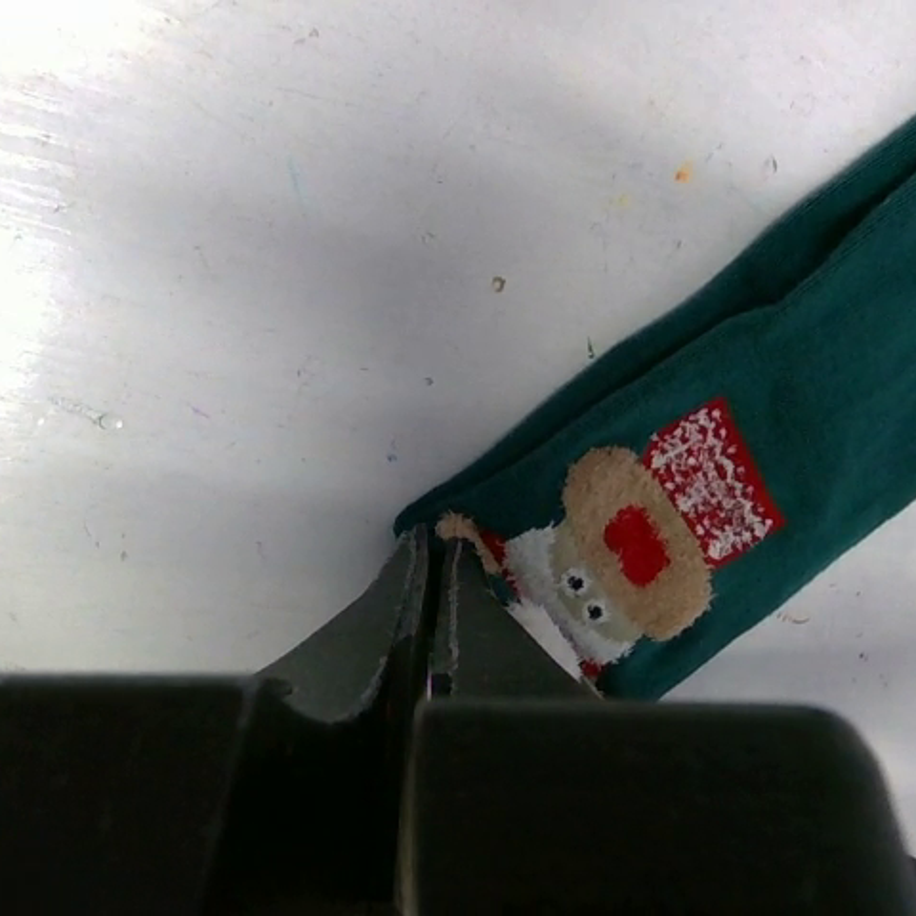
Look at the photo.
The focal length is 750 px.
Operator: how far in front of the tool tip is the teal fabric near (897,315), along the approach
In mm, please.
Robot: The teal fabric near (897,315): 52 millimetres.
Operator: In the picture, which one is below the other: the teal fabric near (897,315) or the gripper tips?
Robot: In the picture, the gripper tips are below the teal fabric near (897,315).
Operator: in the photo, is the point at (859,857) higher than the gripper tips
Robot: No.
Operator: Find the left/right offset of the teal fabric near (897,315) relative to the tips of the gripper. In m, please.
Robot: Should be 0.102 metres to the right.
